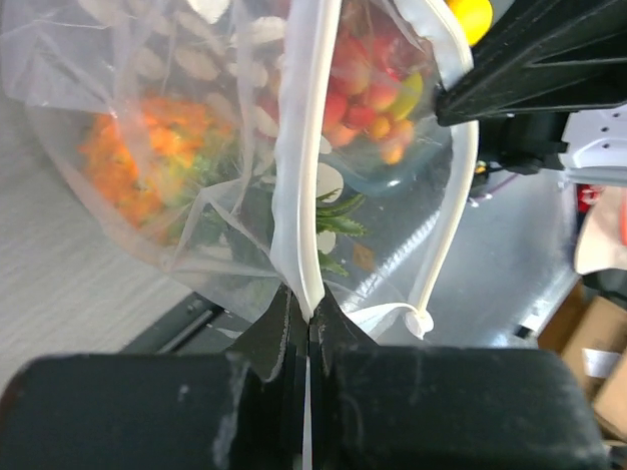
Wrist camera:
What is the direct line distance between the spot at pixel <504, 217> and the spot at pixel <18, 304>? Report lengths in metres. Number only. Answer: 0.703
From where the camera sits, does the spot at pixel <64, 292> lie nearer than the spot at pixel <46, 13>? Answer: no
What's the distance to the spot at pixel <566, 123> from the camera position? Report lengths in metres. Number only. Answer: 0.449
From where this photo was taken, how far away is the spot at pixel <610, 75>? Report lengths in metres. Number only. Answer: 0.160
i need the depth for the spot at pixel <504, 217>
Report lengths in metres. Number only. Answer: 0.702
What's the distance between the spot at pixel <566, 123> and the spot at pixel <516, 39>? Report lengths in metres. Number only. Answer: 0.383
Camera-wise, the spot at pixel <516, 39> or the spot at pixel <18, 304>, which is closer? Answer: spot at pixel <516, 39>
